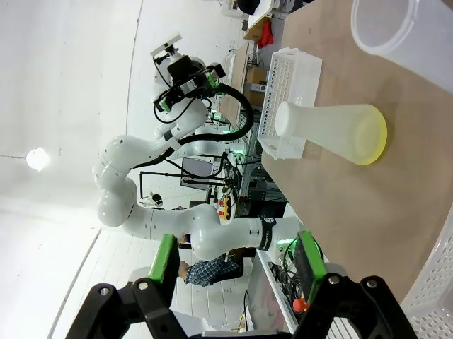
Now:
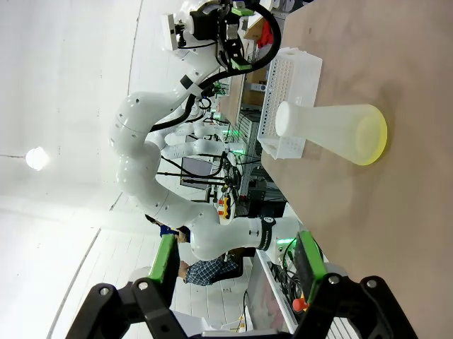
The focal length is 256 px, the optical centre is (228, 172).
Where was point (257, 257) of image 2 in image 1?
[258, 257]
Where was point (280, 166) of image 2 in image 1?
[280, 166]
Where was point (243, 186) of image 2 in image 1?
[243, 187]
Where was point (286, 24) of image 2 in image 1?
[286, 24]
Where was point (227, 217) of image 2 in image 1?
[228, 218]
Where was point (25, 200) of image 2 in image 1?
[25, 201]
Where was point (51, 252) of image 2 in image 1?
[51, 253]
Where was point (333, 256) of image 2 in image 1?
[333, 255]
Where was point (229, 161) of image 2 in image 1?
[230, 161]
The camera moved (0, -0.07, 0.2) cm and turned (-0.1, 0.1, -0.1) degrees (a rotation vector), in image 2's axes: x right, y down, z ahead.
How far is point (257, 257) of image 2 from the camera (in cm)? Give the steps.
Match in image 1: (258, 257)
Lens distortion: small
With the camera's turn undone = (258, 257) rotated by (0.1, -0.1, 0.1) degrees = (257, 257)
Parallax in x = 257 - 257 = 0 px, too small to triangulate
Depth ≈ 117.0 cm
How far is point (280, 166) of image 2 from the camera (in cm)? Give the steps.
Match in image 1: (280, 166)
Lens distortion: small
With the camera's turn undone = (280, 166) rotated by (0.1, -0.1, 0.1) degrees = (280, 166)
Parallax in x = 280 - 280 = 0 px, too small to triangulate
Depth ≈ 81.2 cm
